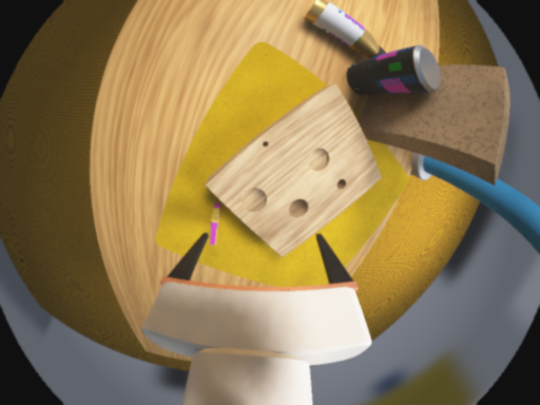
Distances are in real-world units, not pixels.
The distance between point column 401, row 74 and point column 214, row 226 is 27.6 centimeters.
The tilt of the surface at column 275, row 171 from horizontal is 0°.
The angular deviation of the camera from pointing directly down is 27°.
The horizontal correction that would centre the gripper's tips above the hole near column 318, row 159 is 9.8 centimeters.
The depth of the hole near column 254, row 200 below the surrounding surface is 0.7 centimeters.
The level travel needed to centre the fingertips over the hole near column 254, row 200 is 0.5 centimeters.
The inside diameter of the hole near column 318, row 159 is 3.1 centimeters.
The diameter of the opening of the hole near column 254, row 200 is 3.4 centimeters.
